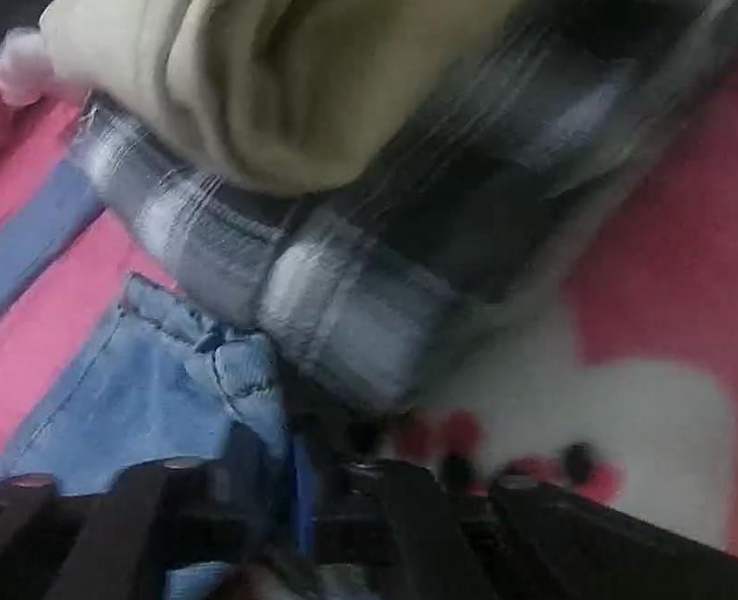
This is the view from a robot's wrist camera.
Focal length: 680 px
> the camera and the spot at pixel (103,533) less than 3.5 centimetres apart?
no
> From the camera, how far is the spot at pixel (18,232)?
41.8 centimetres
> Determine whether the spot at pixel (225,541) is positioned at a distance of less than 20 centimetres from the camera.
yes
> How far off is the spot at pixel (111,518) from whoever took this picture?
7.9 centimetres
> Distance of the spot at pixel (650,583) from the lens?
6.7 centimetres
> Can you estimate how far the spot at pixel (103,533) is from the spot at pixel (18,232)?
40.5 centimetres
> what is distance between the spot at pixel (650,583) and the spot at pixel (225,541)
5.8 centimetres
